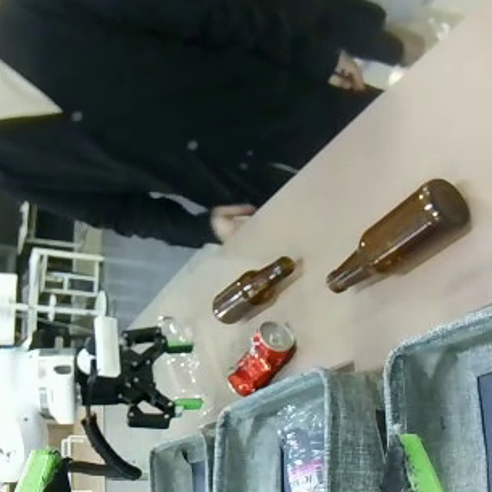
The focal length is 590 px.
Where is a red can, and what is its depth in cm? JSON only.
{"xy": [263, 360], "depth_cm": 80.6}
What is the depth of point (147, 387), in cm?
78.0
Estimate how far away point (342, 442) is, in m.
0.53
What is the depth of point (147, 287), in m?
4.30
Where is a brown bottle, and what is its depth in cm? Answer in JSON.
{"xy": [425, 223], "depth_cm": 51.0}
